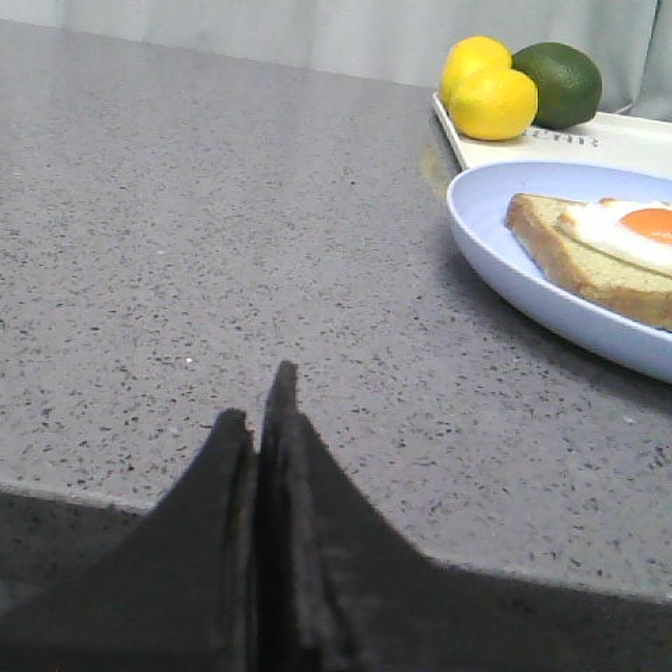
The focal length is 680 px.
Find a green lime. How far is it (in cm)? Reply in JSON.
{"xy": [566, 76], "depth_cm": 58.7}
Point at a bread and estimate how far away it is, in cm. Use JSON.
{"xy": [662, 301], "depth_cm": 29.1}
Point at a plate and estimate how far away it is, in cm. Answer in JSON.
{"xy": [671, 357], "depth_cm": 24.2}
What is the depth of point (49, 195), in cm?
35.7
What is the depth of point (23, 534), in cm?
18.9
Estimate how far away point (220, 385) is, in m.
0.23
